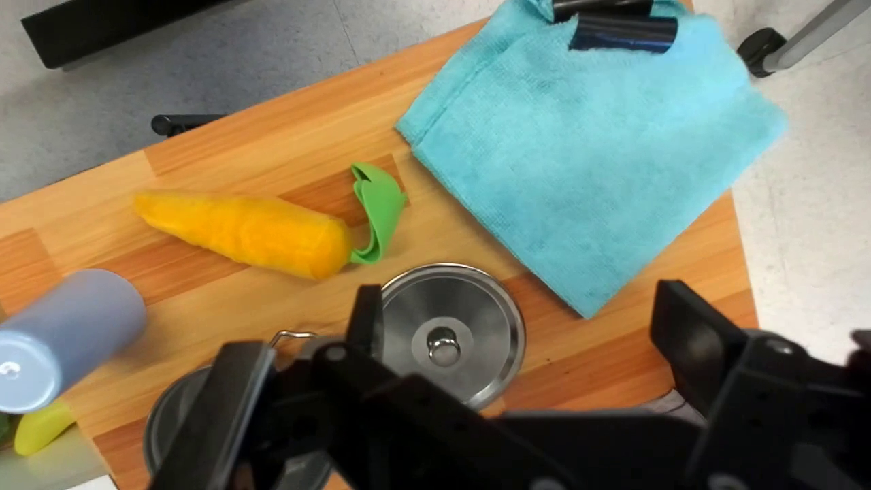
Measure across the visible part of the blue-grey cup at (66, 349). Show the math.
Actual span ≈ 4.0 cm
Endpoints: (33, 302), (85, 375)
Span in the image = √((85 - 33)² + (375 - 302)²) = 90 px
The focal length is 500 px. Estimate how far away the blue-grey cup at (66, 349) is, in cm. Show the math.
Depth = focal length · actual span / span in the image = 500 · 4.0 / 90 = 22.2 cm
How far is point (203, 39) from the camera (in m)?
0.763
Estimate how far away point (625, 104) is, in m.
0.252
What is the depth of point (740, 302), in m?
0.304
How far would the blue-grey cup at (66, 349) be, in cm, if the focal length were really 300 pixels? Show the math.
Depth = focal length · actual span / span in the image = 300 · 4.0 / 90 = 13.3 cm
